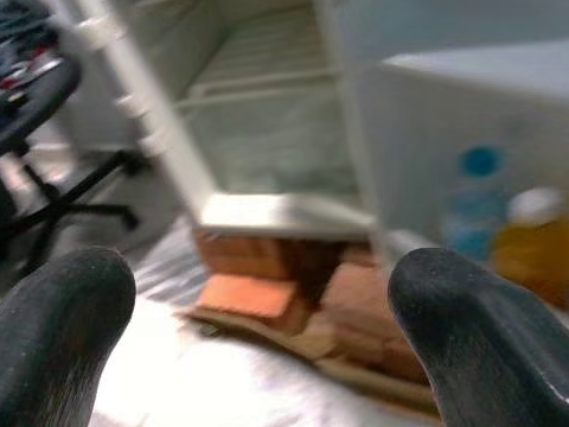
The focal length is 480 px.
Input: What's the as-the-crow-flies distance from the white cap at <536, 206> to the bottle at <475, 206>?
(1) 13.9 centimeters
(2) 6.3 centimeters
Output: 2
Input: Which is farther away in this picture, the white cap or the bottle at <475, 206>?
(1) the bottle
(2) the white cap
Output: 1
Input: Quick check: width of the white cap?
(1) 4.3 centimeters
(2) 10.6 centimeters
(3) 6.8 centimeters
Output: 1
